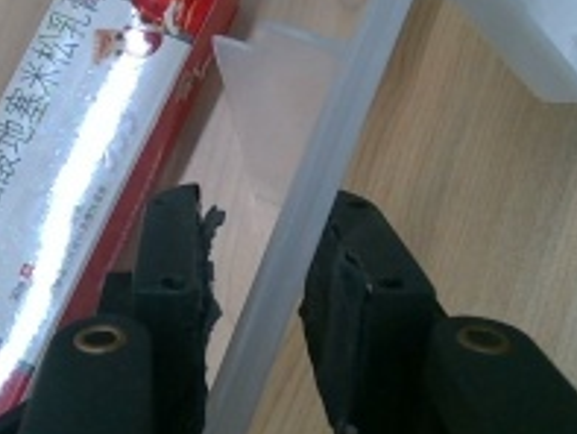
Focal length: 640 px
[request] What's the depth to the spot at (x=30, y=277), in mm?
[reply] 146
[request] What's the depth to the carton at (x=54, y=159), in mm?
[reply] 151
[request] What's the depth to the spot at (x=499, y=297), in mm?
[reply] 177
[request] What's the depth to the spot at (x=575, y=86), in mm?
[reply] 122
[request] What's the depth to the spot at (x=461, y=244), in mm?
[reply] 180
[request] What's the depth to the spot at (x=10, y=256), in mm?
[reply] 147
